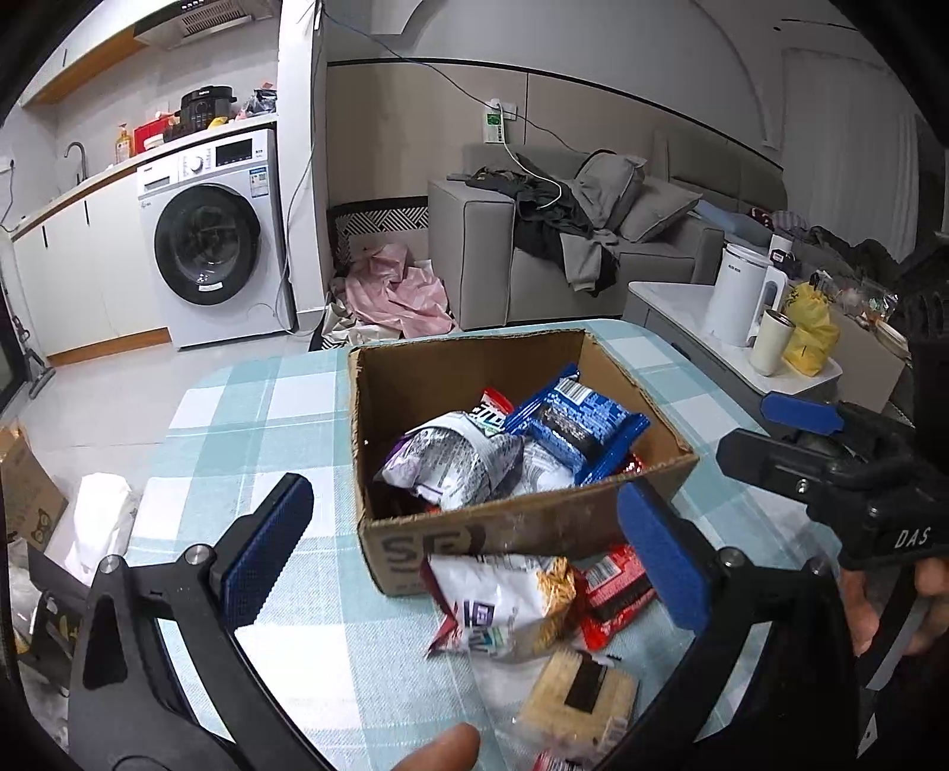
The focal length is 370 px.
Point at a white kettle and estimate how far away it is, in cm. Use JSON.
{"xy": [746, 282], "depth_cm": 75.5}
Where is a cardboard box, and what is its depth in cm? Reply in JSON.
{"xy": [403, 384], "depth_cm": 36.0}
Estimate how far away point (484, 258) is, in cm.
135.8
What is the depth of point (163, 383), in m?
1.369
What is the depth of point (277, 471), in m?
0.354
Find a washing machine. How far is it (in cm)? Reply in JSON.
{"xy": [209, 201], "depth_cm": 120.6}
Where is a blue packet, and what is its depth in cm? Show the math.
Location: (581, 426)
Edges: (553, 455), (599, 393)
Size in pixels = sqrt((599 - 553)^2 + (455 - 393)^2) = 77 px
True size: about 5.8 cm
Distance = focal length * true size / size in pixels = 370 * 5.8 / 77 = 27.9 cm
